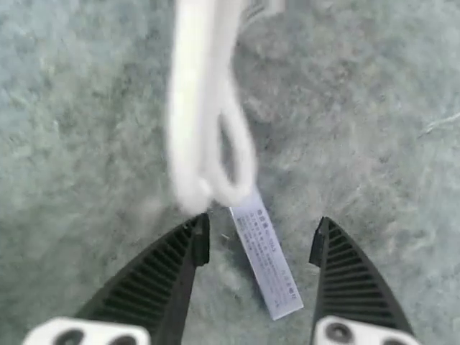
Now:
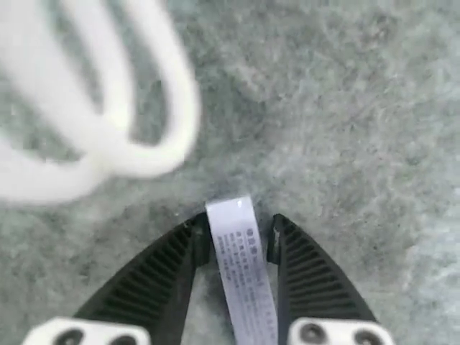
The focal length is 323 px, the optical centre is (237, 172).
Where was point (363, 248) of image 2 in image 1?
[356, 225]
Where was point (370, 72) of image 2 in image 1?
[342, 99]
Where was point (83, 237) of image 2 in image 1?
[146, 228]
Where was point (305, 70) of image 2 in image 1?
[296, 99]
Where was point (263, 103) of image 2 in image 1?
[269, 123]
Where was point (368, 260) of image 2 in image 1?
[362, 235]
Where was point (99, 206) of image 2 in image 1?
[158, 204]
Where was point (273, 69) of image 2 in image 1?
[274, 100]
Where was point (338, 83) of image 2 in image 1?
[321, 106]
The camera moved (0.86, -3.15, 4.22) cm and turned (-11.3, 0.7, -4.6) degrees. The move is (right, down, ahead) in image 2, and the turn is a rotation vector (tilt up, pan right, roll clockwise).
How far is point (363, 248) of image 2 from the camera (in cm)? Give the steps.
Match in image 1: (356, 225)
Lens distortion: small
Without the rotation = (356, 225) rotated by (11.3, -0.7, 4.6) degrees = (348, 170)
Shift in y = 170 - 248 = -78 px
Pixels from centre = 170 - 172 = -2 px
Depth = (focal length * move down - pixels from centre * move ahead) / shift = (323 * (-3.15) - (-2) * 4.22) / (-78) = (-1017.45 - (-8.44)) / (-78) = -1009.01 / (-78) = 12.9 cm
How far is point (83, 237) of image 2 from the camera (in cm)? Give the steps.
Match in image 1: (146, 228)
Lens distortion: small
Without the rotation = (146, 228) rotated by (11.3, -0.7, 4.6) degrees = (141, 156)
Shift in y = 156 - 237 = -81 px
Pixels from centre = 156 - 172 = -16 px
Depth = (focal length * move down - pixels from centre * move ahead) / shift = (323 * (-3.15) - (-16) * 4.22) / (-81) = (-1017.45 - (-67.52)) / (-81) = -949.93 / (-81) = 11.7 cm
